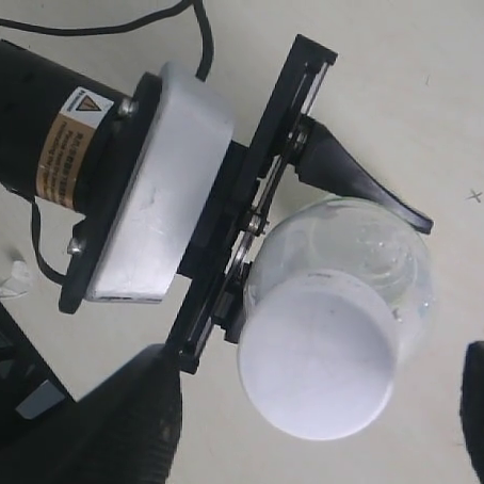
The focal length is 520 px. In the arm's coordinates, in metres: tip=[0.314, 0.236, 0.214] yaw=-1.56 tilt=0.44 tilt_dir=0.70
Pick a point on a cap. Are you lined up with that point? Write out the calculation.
Cap: at (316, 368)
Where the gripper would land: (331, 375)
Gap right in the image ≈ -0.004 m
Gap up in the image ≈ 0.001 m
Image right, in the arm's axes = (cos(yaw), sin(yaw)) = (cos(-1.56), sin(-1.56)) = (0.011, -1.000)
Image up, in the arm's axes = (-sin(yaw), cos(yaw)) = (1.000, 0.011)
Move = gap right × image right + gap up × image up = -0.004 × (0.011, -1.000) + 0.001 × (1.000, 0.011) = (0.001, 0.004) m
Target = tip + move = (0.314, 0.236) + (0.001, 0.004) = (0.315, 0.240) m
Length of the move = √(0.001² + 0.004²) = 0.004 m
Lined up (within 0.02 m)? 0.004 < 0.02, so yes
